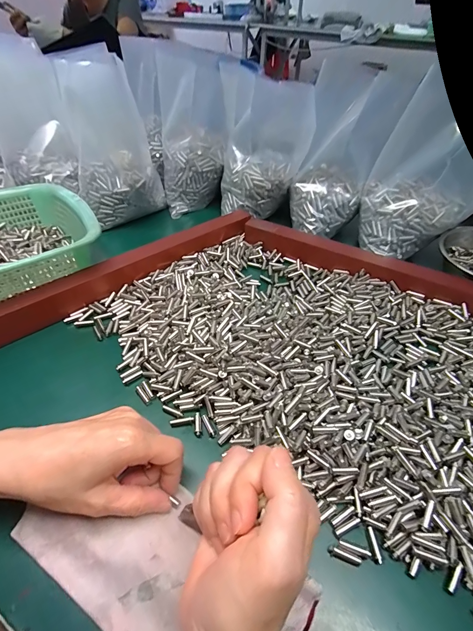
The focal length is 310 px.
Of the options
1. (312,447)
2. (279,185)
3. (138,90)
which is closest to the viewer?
(312,447)

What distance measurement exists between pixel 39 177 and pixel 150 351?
368 millimetres

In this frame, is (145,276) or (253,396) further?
(145,276)

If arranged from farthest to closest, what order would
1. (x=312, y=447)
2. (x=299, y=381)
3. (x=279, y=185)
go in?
(x=279, y=185) > (x=299, y=381) > (x=312, y=447)

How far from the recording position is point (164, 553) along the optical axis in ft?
0.68

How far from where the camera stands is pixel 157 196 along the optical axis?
53.5 centimetres

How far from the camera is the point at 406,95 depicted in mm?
353

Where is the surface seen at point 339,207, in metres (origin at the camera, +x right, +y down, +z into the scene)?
(0.149, -0.157, 0.449)

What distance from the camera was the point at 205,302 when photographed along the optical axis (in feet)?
1.18

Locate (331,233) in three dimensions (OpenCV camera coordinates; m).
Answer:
(0.146, -0.126, 0.475)

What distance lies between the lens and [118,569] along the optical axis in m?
0.20

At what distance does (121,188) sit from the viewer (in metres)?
0.47

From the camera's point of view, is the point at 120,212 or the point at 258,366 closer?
the point at 258,366

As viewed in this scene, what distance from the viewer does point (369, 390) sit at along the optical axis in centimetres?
29.6

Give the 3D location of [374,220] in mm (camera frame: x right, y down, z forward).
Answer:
(191, -131, 426)

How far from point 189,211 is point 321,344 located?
1.205 ft

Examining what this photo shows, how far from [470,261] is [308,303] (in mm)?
219

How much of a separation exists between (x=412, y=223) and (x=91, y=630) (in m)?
0.49

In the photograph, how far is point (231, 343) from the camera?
30.8 cm

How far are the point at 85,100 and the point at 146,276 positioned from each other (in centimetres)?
27.7

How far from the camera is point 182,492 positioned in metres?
0.24

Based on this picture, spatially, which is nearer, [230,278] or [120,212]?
[230,278]

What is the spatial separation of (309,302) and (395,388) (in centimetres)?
14.1
